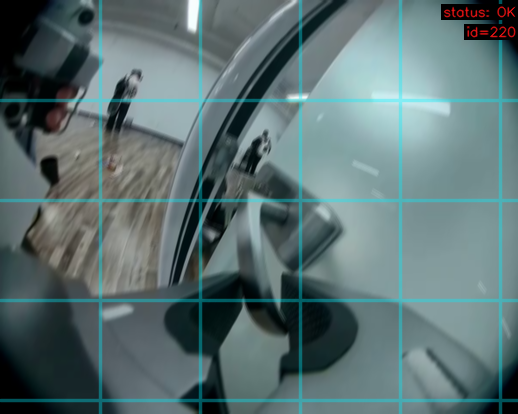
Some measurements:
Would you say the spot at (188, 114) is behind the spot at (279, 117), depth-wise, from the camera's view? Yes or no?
No.

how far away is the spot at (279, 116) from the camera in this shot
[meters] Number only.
4.3

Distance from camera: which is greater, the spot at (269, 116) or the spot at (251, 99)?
spot at (269, 116)

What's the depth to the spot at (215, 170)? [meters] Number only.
0.2

